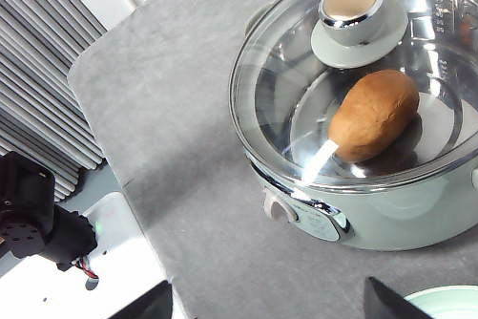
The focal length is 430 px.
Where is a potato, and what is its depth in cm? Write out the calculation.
Location: (378, 107)
Endpoints: (335, 151), (409, 77)
Size in pixels = sqrt((409 - 335)^2 + (151 - 77)^2) = 105 px
Actual size: about 8.9 cm
Distance from the camera = focal length * actual size / size in pixels = 430 * 8.9 / 105 = 36.4 cm
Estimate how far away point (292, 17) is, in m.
0.416
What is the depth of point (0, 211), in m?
0.429
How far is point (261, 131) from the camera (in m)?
0.378
